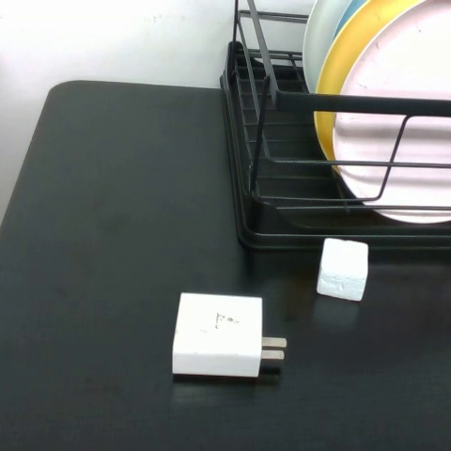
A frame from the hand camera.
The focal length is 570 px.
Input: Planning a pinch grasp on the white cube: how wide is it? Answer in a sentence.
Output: The real-world width of the white cube is close to 1.4 in.
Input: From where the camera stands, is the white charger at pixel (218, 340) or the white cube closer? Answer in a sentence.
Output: Measured from the camera, the closer of the white charger at pixel (218, 340) and the white cube is the white charger.
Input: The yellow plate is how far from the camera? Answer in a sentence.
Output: The picture puts the yellow plate at a depth of 17.1 in.
